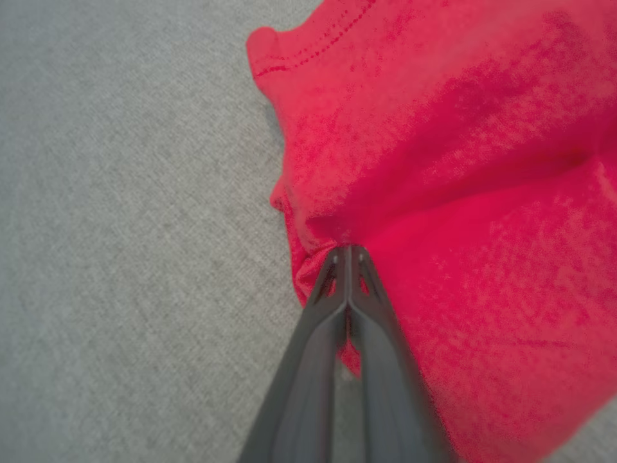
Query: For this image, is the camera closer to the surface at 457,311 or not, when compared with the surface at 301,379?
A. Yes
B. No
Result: B
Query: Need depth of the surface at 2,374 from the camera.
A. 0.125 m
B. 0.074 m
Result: A
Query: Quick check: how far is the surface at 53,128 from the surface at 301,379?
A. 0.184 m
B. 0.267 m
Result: A
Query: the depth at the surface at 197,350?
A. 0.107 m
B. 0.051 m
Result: A
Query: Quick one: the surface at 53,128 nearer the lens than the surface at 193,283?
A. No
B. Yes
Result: A
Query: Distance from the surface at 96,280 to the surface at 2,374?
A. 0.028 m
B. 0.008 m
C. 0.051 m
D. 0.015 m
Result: C
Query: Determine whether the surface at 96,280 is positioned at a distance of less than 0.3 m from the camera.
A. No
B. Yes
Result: B
